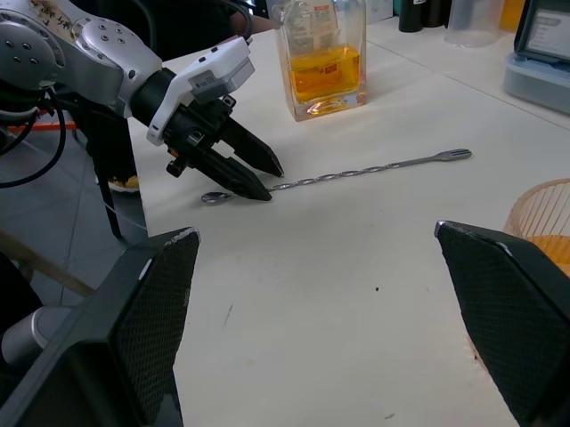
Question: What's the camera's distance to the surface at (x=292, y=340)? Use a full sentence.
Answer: The z-distance from the camera to the surface at (x=292, y=340) is 0.220 m.

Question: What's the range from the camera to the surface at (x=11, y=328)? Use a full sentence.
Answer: Looking through the camera, the surface at (x=11, y=328) is about 0.379 m away.

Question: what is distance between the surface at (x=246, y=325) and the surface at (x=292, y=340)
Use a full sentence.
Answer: Taking depth into account, the surface at (x=246, y=325) and the surface at (x=292, y=340) are 0.033 m apart.

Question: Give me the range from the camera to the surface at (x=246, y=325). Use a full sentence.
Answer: In this image, the depth of the surface at (x=246, y=325) is roughly 0.232 m.

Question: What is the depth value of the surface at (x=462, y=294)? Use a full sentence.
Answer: The surface at (x=462, y=294) sits 0.091 m from the camera.

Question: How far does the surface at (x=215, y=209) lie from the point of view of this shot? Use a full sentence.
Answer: From the lens, the surface at (x=215, y=209) is about 0.320 m away.

